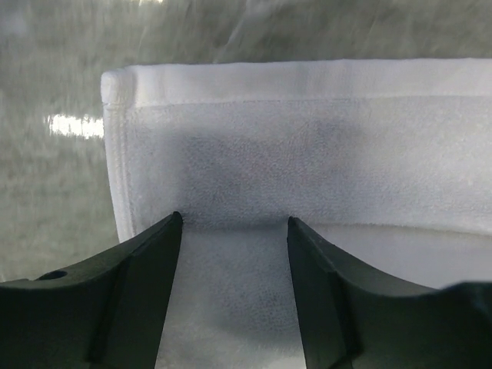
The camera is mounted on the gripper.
Along the approach direction, how far must the gripper still advance to reach the white towel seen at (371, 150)?
Answer: 0.021 m.
right of the claw: the white towel? Yes or no?
Answer: Yes.
